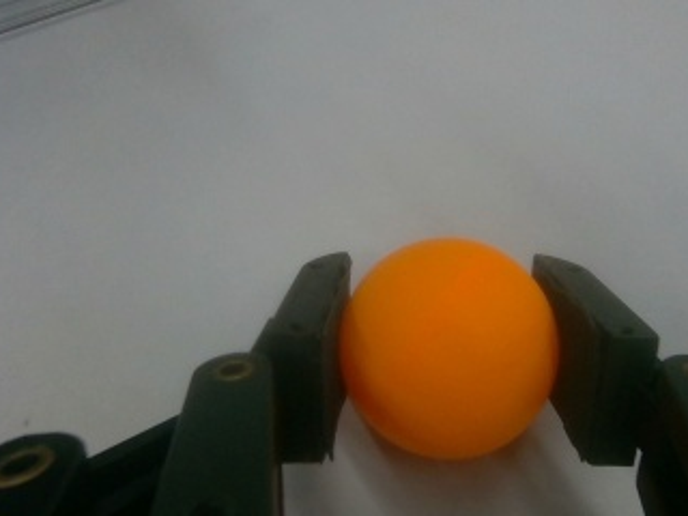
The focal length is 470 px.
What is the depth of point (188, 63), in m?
0.162
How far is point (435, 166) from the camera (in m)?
0.140
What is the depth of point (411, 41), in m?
0.168
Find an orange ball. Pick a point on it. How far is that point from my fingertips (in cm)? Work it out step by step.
Where the fingertips would meet: pixel (433, 285), depth ≈ 11.2 cm
Orange ball: pixel (450, 340), depth ≈ 6.6 cm
Ahead = object depth − fingertip depth = 6.6 − 11.2 = -4.6 cm
Right of the fingertips ≈ -0.1 cm
Down from the fingertips ≈ 0.5 cm
Total distance = √(ahead² + right² + down²) = √((-4.6)² + (-0.1)² + 0.5²) = 4.6 cm
